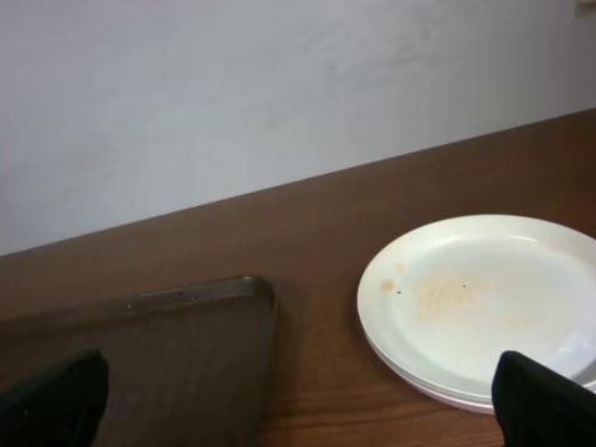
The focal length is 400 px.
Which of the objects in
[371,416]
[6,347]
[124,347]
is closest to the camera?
[371,416]

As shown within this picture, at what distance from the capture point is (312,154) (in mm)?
618

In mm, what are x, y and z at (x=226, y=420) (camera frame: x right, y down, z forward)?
(-52, 143, 292)

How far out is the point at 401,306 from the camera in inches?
12.94

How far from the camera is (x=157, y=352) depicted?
1.235 feet

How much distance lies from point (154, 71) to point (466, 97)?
1.449 feet

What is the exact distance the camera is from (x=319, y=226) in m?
0.49

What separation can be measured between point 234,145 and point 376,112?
8.60 inches

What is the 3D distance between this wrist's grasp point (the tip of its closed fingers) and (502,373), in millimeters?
47

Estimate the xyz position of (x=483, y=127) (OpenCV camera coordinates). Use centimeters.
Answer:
(27.2, -14.1, 58.8)

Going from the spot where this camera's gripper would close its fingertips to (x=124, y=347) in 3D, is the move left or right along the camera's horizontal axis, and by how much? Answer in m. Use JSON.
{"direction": "left", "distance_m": 0.170}

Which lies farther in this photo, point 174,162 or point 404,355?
point 174,162

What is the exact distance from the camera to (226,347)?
1.172ft

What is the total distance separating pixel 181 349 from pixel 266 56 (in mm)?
393

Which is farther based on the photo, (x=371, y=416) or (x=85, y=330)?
(x=85, y=330)

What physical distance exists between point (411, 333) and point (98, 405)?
254 millimetres

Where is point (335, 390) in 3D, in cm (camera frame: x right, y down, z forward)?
(2.7, 12.0, 28.9)

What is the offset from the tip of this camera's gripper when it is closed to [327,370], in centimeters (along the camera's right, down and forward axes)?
(2.2, 7.7, 21.1)

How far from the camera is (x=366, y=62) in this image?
549mm

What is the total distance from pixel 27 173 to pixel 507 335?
0.71 metres

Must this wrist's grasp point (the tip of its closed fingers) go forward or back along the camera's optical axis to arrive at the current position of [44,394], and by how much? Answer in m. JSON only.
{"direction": "back", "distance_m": 0.022}

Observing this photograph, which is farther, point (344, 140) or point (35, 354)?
point (344, 140)

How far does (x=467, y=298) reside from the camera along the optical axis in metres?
0.32

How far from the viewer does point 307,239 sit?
0.48 m

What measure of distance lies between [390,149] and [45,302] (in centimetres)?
52.8

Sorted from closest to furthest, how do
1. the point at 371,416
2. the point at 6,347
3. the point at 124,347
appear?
the point at 371,416
the point at 124,347
the point at 6,347

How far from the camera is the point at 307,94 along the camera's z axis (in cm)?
57.3
